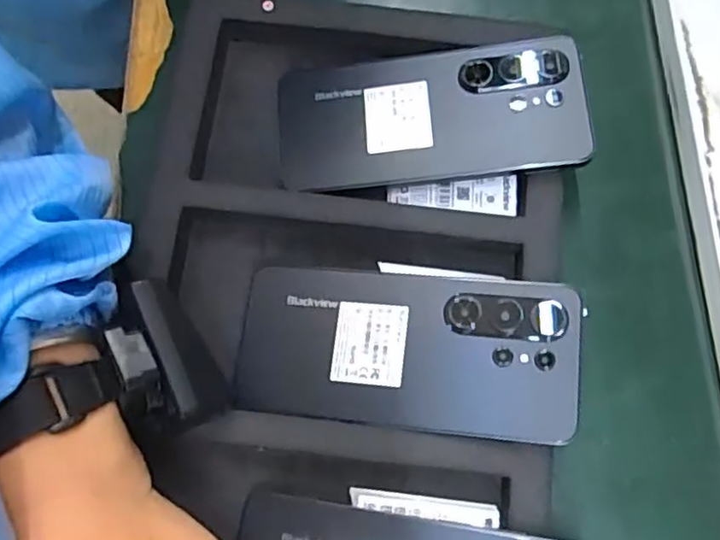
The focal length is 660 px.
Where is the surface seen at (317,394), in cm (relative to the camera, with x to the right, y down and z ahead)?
(-2.1, 6.1, 32.9)

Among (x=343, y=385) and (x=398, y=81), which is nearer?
(x=343, y=385)

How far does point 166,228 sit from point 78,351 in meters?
0.089

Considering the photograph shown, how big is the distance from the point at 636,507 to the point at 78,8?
575 millimetres

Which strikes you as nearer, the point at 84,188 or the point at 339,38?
the point at 84,188

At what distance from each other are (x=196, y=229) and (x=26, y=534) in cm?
16.3

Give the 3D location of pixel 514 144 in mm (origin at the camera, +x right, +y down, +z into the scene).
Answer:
(83, -67, 350)

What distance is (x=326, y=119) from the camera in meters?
0.377

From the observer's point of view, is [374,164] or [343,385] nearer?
[343,385]

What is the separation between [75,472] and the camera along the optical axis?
267mm

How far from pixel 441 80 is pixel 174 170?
0.153m

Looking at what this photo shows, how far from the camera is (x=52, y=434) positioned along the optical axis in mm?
269

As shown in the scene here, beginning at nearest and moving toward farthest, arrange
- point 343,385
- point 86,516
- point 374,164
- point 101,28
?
1. point 86,516
2. point 343,385
3. point 374,164
4. point 101,28

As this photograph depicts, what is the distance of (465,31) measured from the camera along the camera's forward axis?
0.375 meters

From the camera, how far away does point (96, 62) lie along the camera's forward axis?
685mm

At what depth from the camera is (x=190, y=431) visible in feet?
1.046

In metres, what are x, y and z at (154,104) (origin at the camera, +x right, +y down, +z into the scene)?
(-0.121, -0.098, 0.399)

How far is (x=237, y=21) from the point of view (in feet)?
1.262

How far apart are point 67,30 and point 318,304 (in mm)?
439

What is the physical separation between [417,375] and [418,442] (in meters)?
0.032

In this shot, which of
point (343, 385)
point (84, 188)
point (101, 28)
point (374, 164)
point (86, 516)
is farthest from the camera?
point (101, 28)

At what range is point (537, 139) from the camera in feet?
1.140

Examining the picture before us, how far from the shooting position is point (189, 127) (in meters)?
0.361
